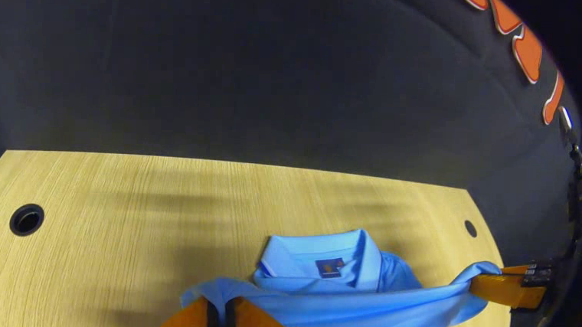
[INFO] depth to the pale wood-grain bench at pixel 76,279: 152 millimeters
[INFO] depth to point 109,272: 179 millimeters
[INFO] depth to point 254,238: 287 millimeters
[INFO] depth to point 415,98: 339 millimeters
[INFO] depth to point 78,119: 252 millimeters
